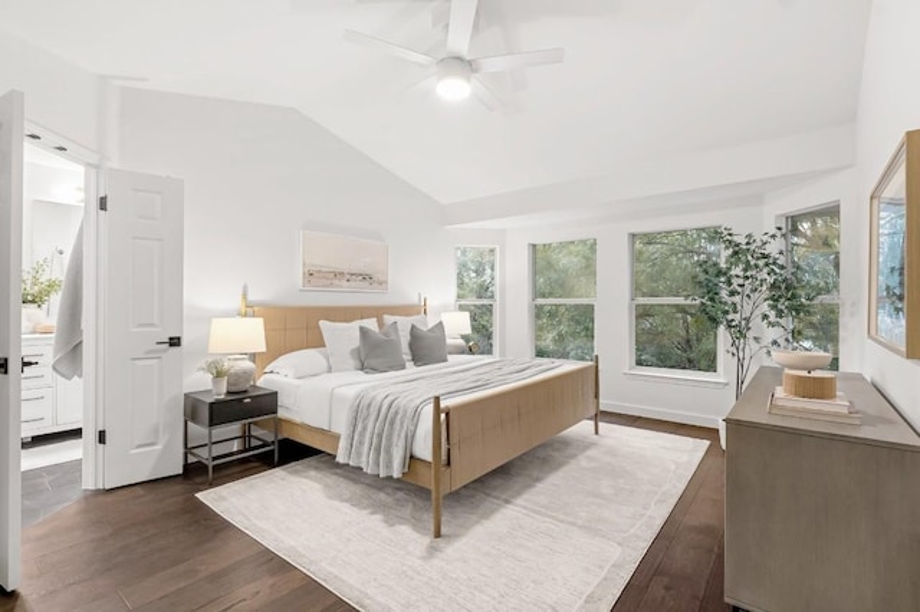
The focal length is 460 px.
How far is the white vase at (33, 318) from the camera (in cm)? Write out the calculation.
Edge pixels: (32, 304), (32, 333)
True span ≈ 27.5 cm
Span in the image = 333 - 304 = 29 px
Depth = focal length × true span / span in the image = 460 × 27.5 / 29 = 436.2 cm
